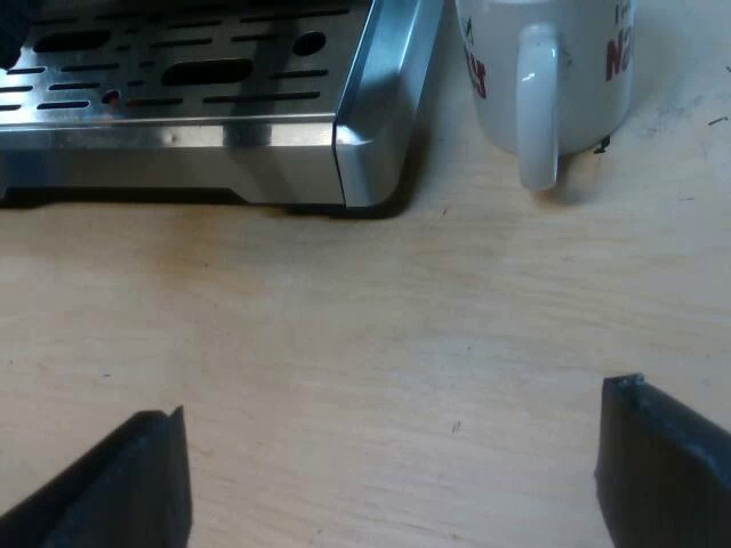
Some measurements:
What depth does the camera see the mug near 588,96 at?
A: 193 millimetres B: 114 millimetres C: 328 millimetres
Answer:
C
What depth does the camera see point 73,422 at?
A: 202 millimetres B: 347 millimetres
Answer:
B
What depth does the camera see point 422,257 at?
A: 509 millimetres B: 743 millimetres C: 348 millimetres D: 239 millimetres
Answer:
C
What depth does the camera see point 713,331 at?
A: 478 millimetres B: 291 millimetres C: 177 millimetres D: 108 millimetres
Answer:
B
What depth does the camera see point 354,146 at?
A: 655 millimetres B: 168 millimetres C: 85 millimetres D: 331 millimetres
Answer:
D
What depth does the camera see point 16,345 at?
A: 385 millimetres B: 820 millimetres C: 181 millimetres D: 85 millimetres
Answer:
A
